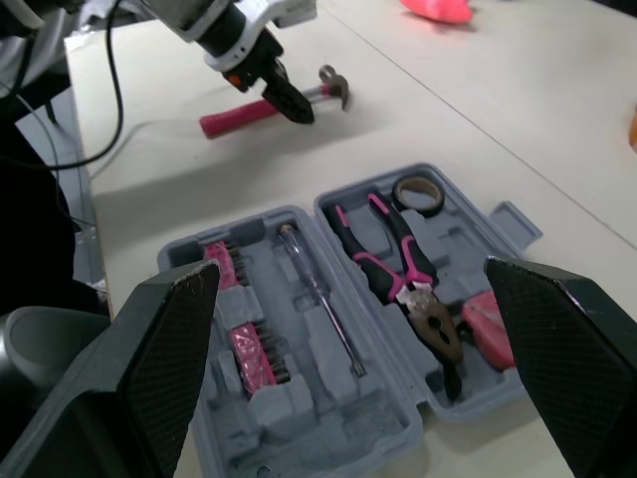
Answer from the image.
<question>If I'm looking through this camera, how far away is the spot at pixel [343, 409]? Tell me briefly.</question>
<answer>It's about 9.0 in away.</answer>
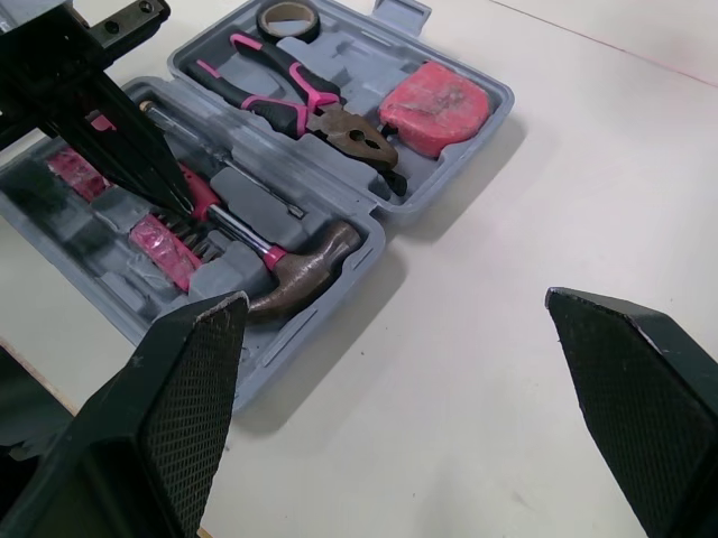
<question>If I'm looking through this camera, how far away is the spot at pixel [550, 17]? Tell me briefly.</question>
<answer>It's about 13.2 in away.</answer>
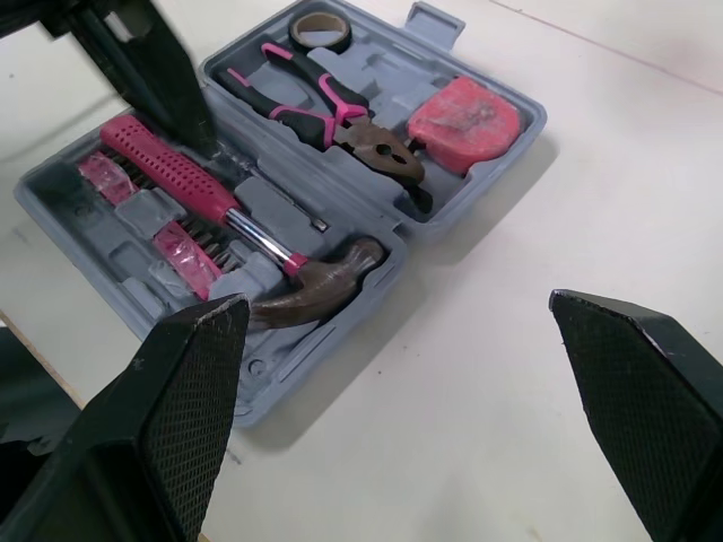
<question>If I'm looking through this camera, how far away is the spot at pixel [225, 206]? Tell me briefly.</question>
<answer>It's about 9.4 in away.</answer>
